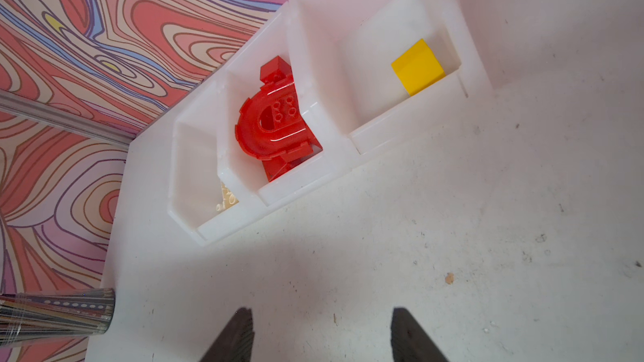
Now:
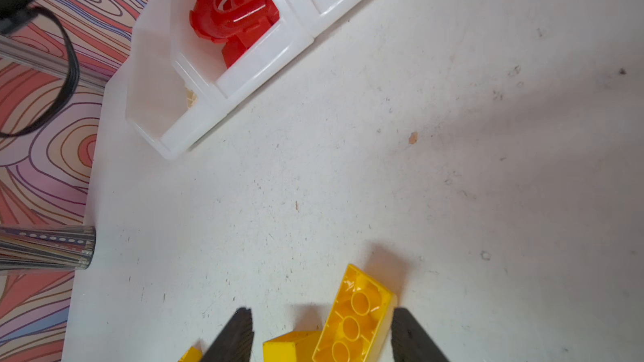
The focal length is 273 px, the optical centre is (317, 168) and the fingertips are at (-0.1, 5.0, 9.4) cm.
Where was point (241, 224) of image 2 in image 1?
[277, 325]
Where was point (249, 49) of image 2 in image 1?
[291, 169]
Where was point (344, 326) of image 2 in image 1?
out of view
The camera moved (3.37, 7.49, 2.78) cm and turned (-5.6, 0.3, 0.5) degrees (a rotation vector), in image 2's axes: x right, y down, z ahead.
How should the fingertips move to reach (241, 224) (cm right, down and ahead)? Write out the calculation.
In image 1: (277, 325)
Lens distortion: small, but non-square pixels can throw off triangulation
Depth ≈ 27.8 cm
Right of the camera ≈ -7.7 cm
Down from the camera ≈ 5.4 cm
Offset = (right, down, depth) − fingertips = (-7.7, 5.4, 27.8) − (-0.1, 5.0, 9.4) = (-7.6, 0.4, 18.4) cm
Is that point where the fingertips would close? no
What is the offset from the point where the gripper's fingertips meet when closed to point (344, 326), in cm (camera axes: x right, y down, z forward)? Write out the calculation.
In image 1: out of view, so can't triangulate
Depth ≈ 16.8 cm
Right of the camera ≈ 1.7 cm
Down from the camera ≈ 9.2 cm
Offset = (right, down, depth) − fingertips = (1.7, 9.2, 16.8) − (-0.1, 5.0, 9.4) = (1.8, 4.2, 7.4) cm
Is that point where the fingertips would close? no
